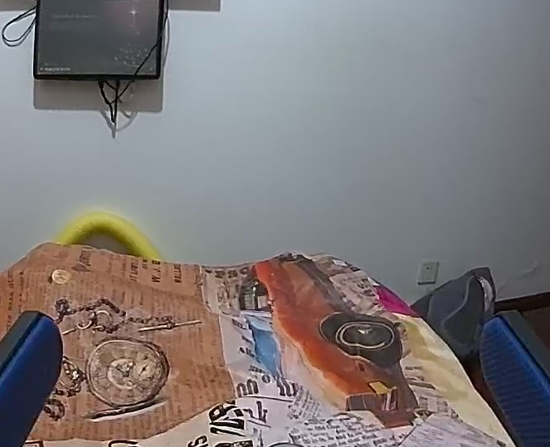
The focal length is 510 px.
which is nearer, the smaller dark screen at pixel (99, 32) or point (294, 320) point (294, 320)
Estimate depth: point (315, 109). 1.69m
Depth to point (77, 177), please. 1.56m
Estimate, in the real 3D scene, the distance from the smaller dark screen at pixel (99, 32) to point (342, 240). 1.10m
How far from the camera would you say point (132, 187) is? 1.61m
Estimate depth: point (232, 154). 1.66m
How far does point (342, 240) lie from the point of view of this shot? 1.85m
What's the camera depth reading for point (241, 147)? 1.66m
